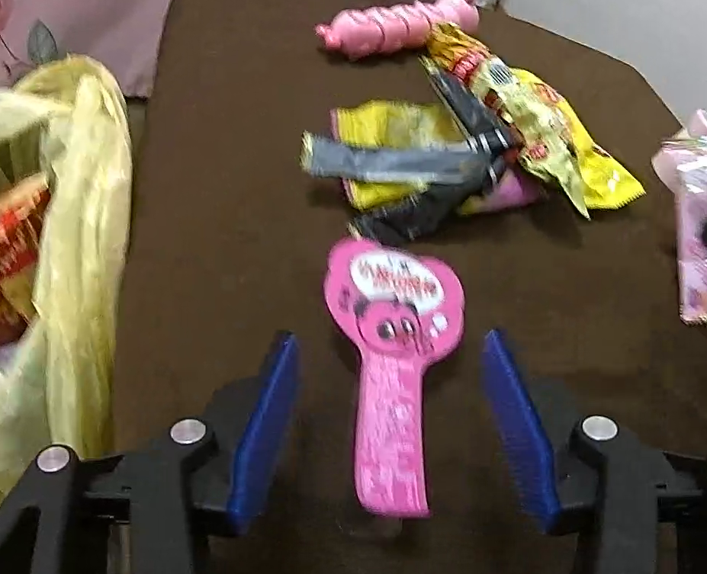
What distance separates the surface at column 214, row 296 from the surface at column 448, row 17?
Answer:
26.5 centimetres
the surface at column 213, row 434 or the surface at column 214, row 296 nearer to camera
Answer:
The surface at column 213, row 434
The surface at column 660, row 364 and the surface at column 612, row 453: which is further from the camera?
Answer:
The surface at column 660, row 364
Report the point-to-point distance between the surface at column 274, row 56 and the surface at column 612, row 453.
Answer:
25.1 centimetres
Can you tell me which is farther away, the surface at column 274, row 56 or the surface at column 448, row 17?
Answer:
The surface at column 448, row 17
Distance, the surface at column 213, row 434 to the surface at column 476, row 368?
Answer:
11.8 centimetres
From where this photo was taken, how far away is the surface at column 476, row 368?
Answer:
17.4 centimetres
